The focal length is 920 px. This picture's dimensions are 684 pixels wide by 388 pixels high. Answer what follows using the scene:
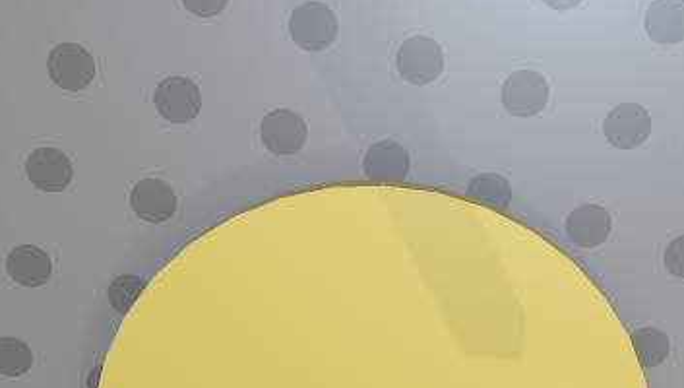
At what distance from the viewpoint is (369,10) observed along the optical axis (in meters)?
0.143

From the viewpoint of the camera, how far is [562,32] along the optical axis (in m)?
0.142

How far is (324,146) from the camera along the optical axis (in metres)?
0.149

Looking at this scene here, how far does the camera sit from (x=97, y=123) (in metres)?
0.150

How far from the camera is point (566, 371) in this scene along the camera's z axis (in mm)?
152

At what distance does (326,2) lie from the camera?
0.143m

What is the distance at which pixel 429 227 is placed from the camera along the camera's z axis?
0.147 metres
